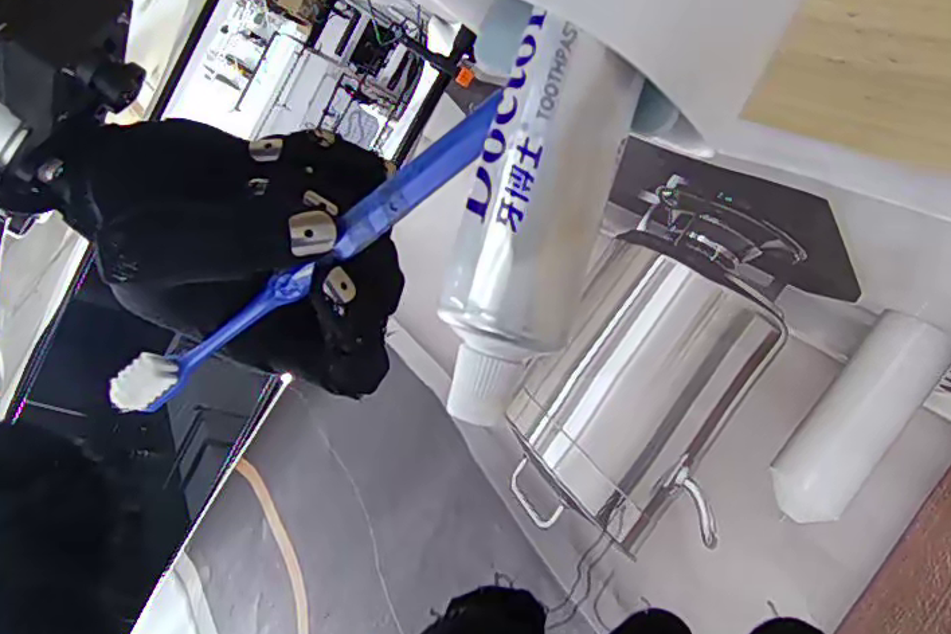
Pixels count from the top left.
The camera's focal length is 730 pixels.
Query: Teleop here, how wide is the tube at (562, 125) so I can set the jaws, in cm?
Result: 3.3
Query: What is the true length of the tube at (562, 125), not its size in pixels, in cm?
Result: 9.9
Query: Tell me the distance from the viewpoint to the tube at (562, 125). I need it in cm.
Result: 17.3
